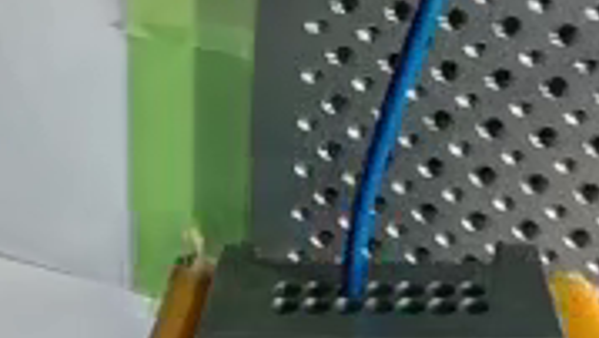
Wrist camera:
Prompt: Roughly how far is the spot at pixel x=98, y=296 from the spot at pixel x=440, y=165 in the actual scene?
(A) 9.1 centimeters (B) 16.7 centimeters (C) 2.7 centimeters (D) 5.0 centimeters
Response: B

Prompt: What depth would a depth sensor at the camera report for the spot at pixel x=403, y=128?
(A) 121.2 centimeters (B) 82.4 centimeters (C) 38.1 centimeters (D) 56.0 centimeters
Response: C

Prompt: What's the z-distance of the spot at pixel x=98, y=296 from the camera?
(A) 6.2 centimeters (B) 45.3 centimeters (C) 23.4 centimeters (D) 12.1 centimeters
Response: B

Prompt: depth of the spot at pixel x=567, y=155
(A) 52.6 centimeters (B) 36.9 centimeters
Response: B

